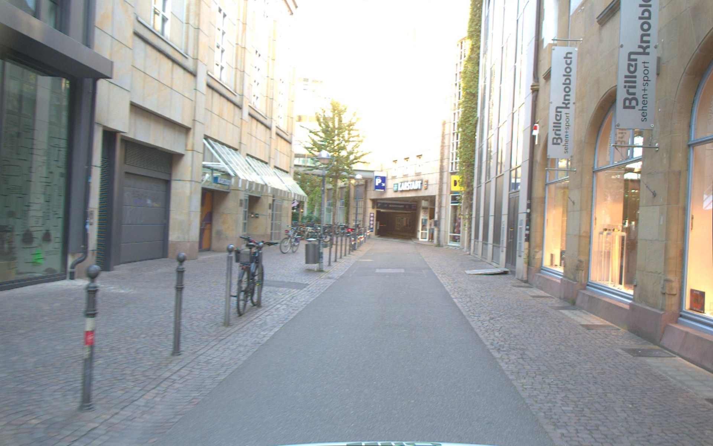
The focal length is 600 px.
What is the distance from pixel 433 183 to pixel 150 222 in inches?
1010

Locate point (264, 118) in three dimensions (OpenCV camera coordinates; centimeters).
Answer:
(-452, -447, 2783)

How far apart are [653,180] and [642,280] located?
53.7 inches

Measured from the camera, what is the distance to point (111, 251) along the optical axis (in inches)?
549

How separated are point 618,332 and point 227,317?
18.6 ft

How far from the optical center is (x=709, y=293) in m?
7.69

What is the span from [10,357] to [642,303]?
7945 mm

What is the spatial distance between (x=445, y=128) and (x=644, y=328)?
31554 millimetres

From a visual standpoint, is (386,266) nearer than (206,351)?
No

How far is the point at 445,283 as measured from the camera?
1527 centimetres

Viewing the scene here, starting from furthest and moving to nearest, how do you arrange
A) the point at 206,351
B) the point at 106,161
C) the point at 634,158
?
the point at 106,161, the point at 634,158, the point at 206,351

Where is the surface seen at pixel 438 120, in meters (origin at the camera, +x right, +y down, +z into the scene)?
(5.07, -6.31, 40.21)

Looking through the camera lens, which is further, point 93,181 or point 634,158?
point 93,181

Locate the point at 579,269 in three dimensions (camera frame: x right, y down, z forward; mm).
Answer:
(4258, 942, 11780)

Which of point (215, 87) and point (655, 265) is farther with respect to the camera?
point (215, 87)

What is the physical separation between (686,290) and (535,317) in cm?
271

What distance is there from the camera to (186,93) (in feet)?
58.3

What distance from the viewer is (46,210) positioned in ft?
38.5

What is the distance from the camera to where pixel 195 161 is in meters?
18.6

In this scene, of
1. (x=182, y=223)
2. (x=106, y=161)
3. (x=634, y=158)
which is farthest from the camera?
(x=182, y=223)

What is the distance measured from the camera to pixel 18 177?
38.8 feet

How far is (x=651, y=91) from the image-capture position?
8.16 metres

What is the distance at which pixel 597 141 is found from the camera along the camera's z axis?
11471mm
